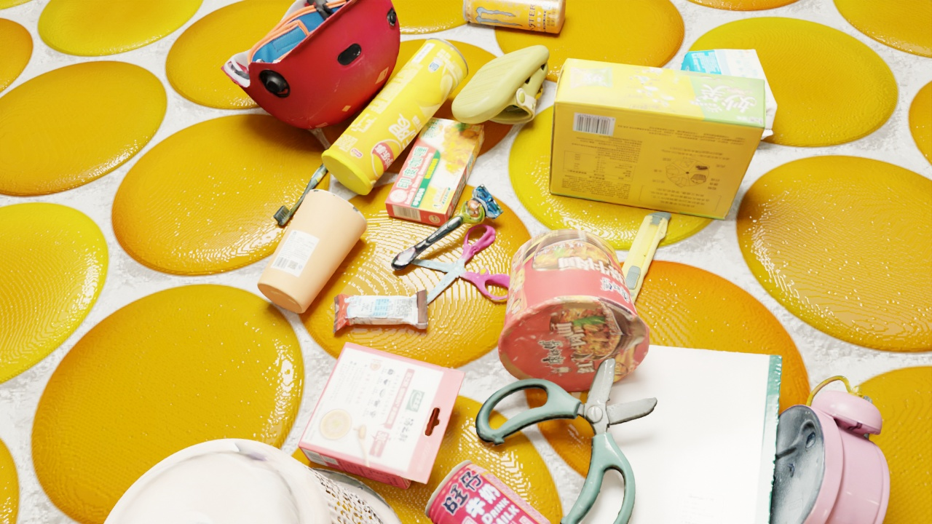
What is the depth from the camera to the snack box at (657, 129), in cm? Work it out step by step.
Opposite edges: (552, 121), (758, 144)
Real span across the view ≈ 23.0 cm
Span in the image = sqrt((758 - 552)^2 + (144 - 121)^2) = 207 px
Focal length ≈ 670 px
Distance = focal length * real span / span in the image = 670 * 23.0 / 207 = 74.4 cm
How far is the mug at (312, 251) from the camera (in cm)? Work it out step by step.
Opposite edges: (346, 199), (272, 302)
Real span across the view ≈ 13.9 cm
Span in the image = sqrt((346 - 272)^2 + (302 - 199)^2) = 127 px
Distance = focal length * real span / span in the image = 670 * 13.9 / 127 = 73.3 cm
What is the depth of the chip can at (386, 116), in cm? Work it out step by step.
Opposite edges: (457, 48), (337, 181)
Real span across the view ≈ 22.2 cm
Span in the image = sqrt((457 - 337)^2 + (181 - 48)^2) = 179 px
Distance = focal length * real span / span in the image = 670 * 22.2 / 179 = 83.1 cm
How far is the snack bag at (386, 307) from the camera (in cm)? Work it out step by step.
Opposite edges: (335, 312), (427, 309)
Real span across the view ≈ 9.8 cm
Span in the image = sqrt((427 - 335)^2 + (312 - 309)^2) = 92 px
Distance = focal length * real span / span in the image = 670 * 9.8 / 92 = 71.4 cm
